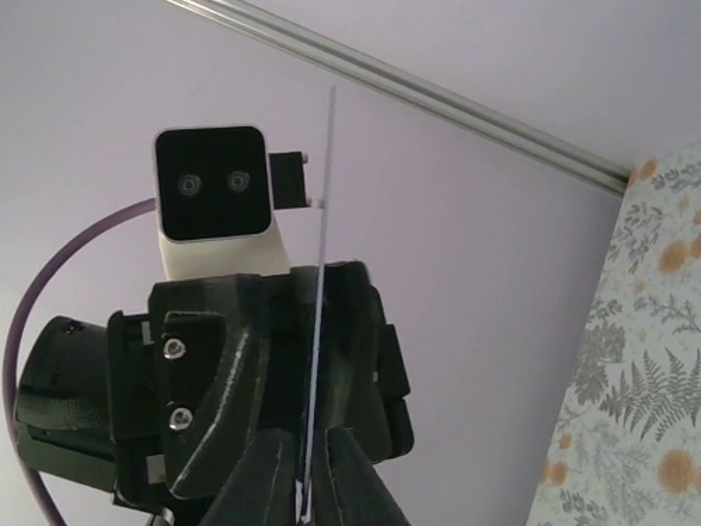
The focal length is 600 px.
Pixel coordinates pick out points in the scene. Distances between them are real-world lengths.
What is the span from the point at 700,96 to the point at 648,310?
0.783ft

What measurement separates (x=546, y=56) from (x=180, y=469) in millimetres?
643

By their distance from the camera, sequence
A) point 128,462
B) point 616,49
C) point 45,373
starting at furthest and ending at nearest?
point 616,49
point 45,373
point 128,462

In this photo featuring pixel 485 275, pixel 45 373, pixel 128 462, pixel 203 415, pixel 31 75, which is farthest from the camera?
pixel 485 275

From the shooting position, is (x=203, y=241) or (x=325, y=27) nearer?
(x=203, y=241)

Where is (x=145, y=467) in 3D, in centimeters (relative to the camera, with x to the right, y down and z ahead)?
(-6.9, 6.9, 19.8)

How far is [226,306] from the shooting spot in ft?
0.493

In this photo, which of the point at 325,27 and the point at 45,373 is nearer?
the point at 45,373

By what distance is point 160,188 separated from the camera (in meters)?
0.209

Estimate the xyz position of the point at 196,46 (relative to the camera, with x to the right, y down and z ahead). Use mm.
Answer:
(-202, -283, 765)

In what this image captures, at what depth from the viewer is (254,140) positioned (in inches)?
8.82

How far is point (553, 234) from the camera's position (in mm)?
861

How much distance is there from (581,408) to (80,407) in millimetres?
650

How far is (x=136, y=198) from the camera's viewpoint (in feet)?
2.395

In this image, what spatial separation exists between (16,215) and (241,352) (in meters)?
0.680

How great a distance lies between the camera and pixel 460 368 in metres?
0.811

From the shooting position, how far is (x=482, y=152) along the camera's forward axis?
0.848 m

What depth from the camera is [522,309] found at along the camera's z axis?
839mm

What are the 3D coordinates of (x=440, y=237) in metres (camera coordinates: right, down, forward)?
(0.119, -0.034, 0.822)

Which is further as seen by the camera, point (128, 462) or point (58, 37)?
point (58, 37)

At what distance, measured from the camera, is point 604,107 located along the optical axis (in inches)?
29.20

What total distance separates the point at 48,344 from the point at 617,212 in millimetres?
818

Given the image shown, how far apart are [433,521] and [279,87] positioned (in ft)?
1.946
